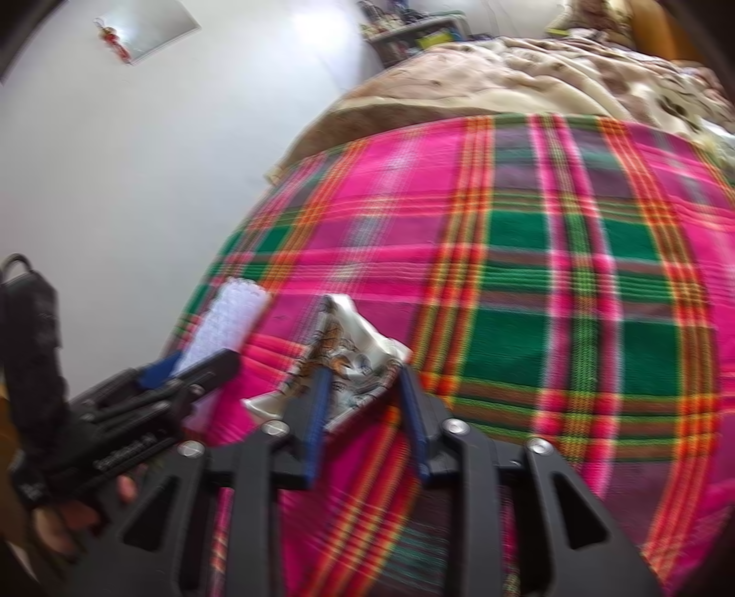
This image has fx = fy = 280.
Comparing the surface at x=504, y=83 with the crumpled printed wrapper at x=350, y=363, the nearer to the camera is the crumpled printed wrapper at x=350, y=363.
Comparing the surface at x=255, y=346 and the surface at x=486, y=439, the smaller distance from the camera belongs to the surface at x=486, y=439.
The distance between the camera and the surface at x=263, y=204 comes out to 32.3 cm.
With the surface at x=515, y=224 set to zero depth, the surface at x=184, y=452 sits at -8.4 cm.
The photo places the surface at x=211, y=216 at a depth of 99.9 cm.
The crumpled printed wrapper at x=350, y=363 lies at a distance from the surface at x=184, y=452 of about 7.6 cm.
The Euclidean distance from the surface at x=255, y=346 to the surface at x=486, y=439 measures 15.8 cm.
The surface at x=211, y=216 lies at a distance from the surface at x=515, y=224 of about 114.5 cm.
